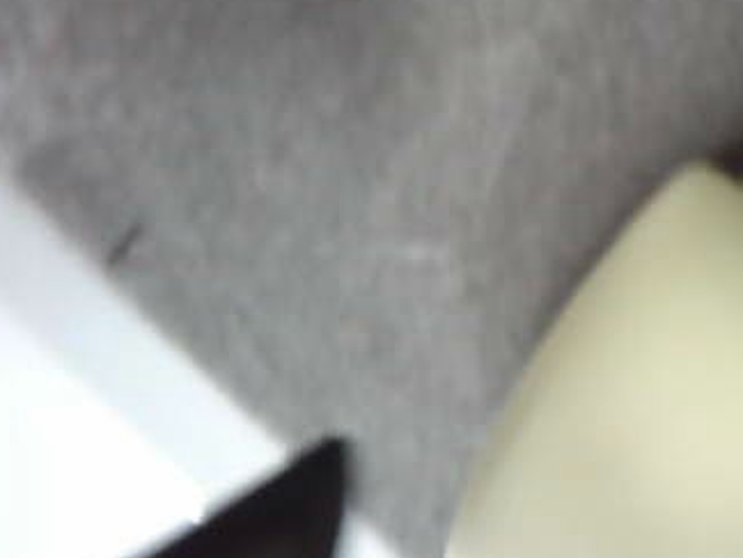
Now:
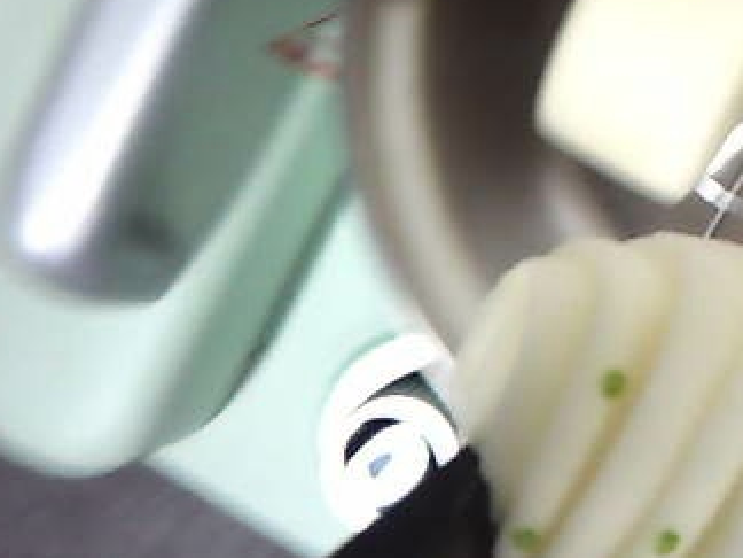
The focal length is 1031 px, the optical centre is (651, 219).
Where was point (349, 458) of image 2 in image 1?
out of view
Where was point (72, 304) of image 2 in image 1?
out of view
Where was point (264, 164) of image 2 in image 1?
out of view
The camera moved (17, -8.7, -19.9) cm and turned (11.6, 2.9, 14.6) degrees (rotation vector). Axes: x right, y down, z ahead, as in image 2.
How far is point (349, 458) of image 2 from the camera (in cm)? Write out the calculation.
In image 1: out of view, so can't triangulate
Estimated depth ~ 24.9 cm
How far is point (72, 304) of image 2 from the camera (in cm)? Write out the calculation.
In image 1: out of view, so can't triangulate
Estimated depth ~ 23.7 cm
